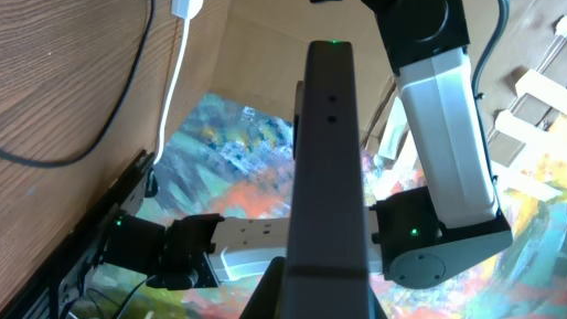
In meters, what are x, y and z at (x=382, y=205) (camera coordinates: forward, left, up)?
(0.406, -0.113, -0.053)

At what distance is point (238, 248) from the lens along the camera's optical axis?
40.4cm

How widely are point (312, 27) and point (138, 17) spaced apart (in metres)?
0.531

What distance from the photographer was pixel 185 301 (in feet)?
4.553

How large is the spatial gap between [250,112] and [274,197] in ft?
0.970

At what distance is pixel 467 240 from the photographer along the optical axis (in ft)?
1.098

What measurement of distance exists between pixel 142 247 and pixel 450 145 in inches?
14.00

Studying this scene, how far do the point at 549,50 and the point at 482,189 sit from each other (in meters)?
0.718

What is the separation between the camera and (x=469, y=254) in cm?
34.4

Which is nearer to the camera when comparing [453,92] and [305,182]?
[305,182]

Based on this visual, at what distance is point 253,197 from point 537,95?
831mm

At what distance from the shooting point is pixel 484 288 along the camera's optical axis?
4.207 feet

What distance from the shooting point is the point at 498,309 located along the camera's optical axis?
1.333 m

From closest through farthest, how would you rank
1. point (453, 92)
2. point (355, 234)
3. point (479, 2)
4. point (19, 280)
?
point (355, 234)
point (453, 92)
point (19, 280)
point (479, 2)

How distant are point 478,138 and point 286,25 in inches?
25.43

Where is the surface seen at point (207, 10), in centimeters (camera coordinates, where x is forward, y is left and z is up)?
(65.0, 13.7, 27.2)

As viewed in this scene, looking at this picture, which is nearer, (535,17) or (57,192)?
(57,192)

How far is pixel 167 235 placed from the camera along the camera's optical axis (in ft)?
1.444

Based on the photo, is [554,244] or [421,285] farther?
[554,244]

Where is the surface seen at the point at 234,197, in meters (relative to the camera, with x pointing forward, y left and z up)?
(1.143, 0.153, -0.117)

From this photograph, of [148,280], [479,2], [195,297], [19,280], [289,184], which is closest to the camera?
[19,280]

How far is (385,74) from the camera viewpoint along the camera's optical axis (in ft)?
2.865

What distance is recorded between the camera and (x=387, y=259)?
1.189 ft
